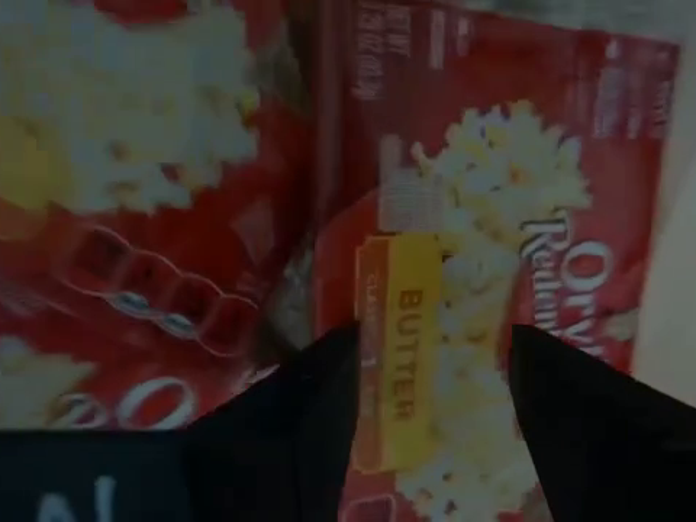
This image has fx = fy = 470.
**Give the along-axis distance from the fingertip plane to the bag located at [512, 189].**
0.029 m.

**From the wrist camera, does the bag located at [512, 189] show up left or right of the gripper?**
Right.

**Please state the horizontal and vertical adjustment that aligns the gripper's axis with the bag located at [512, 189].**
Right by 0.020 m, up by 0.032 m.

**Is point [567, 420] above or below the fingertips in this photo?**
Below.

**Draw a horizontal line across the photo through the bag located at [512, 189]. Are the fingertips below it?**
Yes.

